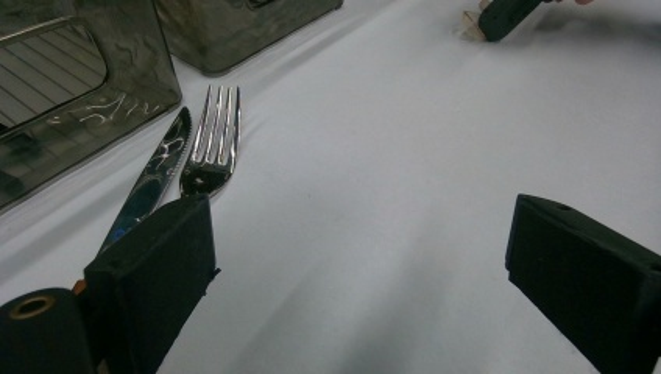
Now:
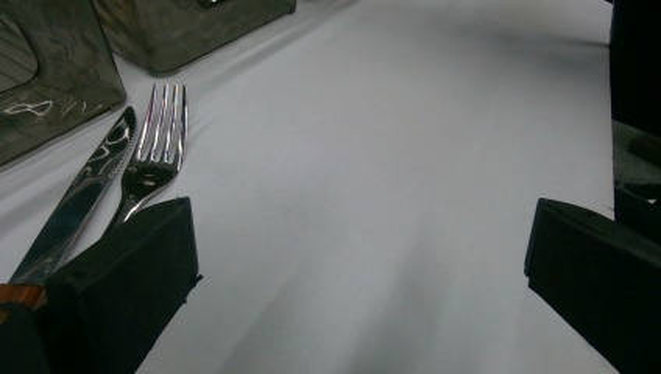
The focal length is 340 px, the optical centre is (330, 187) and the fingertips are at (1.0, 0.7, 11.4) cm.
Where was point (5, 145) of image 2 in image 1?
[76, 146]
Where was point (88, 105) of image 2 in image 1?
[149, 105]
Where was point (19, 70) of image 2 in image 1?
[91, 75]
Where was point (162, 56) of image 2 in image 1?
[215, 56]
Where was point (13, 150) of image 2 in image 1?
[83, 150]
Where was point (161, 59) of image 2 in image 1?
[213, 59]
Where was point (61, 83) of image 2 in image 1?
[126, 85]
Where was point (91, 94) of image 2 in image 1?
[151, 95]
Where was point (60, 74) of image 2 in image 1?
[125, 77]
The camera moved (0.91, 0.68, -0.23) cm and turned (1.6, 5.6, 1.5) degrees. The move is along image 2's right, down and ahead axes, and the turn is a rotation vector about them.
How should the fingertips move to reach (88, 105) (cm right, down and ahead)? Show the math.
Match in image 1: (149, 105)
Lens distortion: small, but the shift is too small to rely on once the turn is undone
Depth ≈ 17.0 cm
Right of the camera ≈ -12.3 cm
Down from the camera ≈ -4.2 cm
From the fingertips = (right, down, depth) − fingertips = (-12.3, -4.2, 17.0) − (1.0, 0.7, 11.4) = (-13.3, -4.9, 5.6) cm
If I closed now, would that point be between the fingertips? no
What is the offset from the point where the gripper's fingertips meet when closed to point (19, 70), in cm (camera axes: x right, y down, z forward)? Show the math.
Match in image 1: (91, 75)
Lens distortion: small
Without the rotation = (91, 75) rotated by (-1.6, -5.6, -1.5) degrees = (37, 84)
Parallax in x = 37 − 19 = 18 px
Pixels from centre = 37 − 330 = -293 px
Depth = (focal length × move right − pixels from centre × move ahead) / parallax = (340 × 0.91 − (-293) × (-0.23)) / 18 = (309.4 − 67.39) / 18 = 242.01 / 18 = 13.4 cm
Right of the camera = (x − centre x) × depth / focal length = (19 − 330) × 13.4 / 340 = -12.3 cm
Down from the camera = (y − centre y) × depth / focal length = (70 − 187) × 13.4 / 340 = -4.6 cm
From the fingertips = (right, down, depth) − fingertips = (-12.3, -4.6, 13.4) − (1.0, 0.7, 11.4) = (-13.3, -5.3, 2.0) cm
If I closed now, would that point be between the fingertips? no
